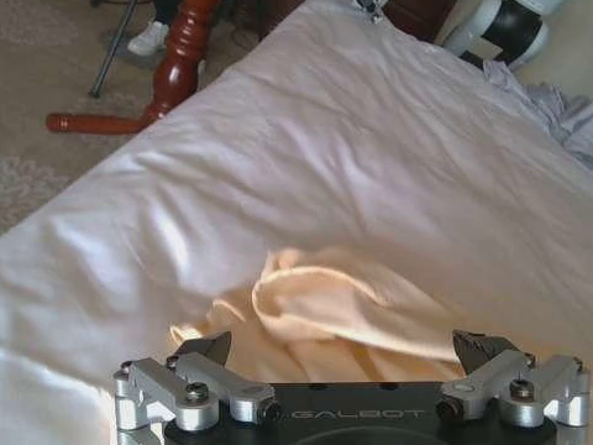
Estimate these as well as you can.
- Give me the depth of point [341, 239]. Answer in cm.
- 48.7 cm
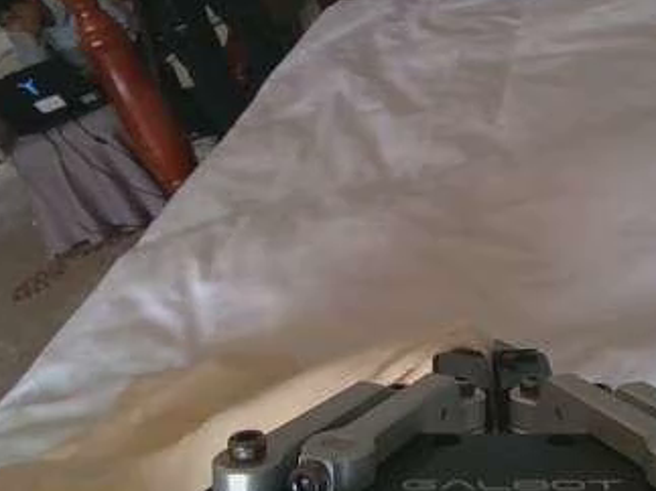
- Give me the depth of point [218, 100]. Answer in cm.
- 256.7 cm
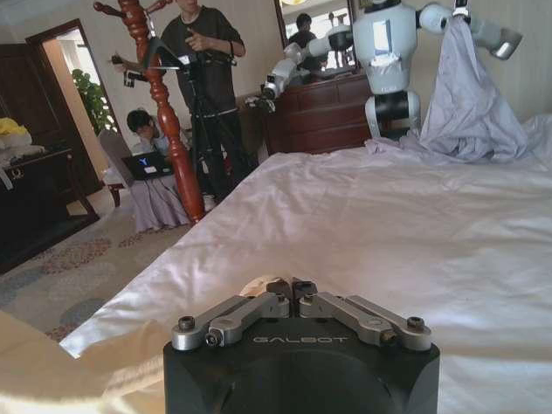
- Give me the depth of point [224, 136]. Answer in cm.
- 230.0 cm
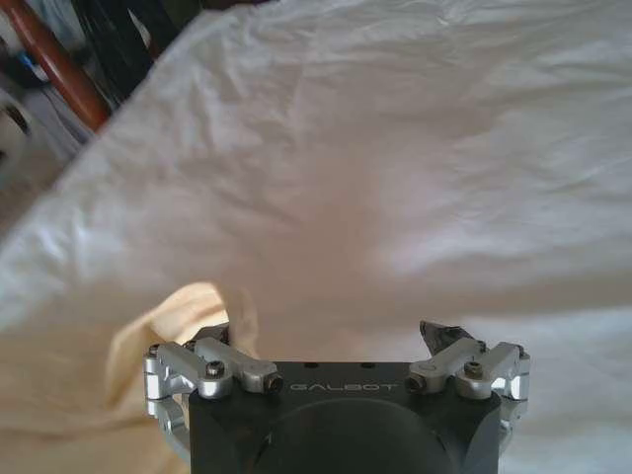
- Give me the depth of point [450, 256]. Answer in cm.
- 37.0 cm
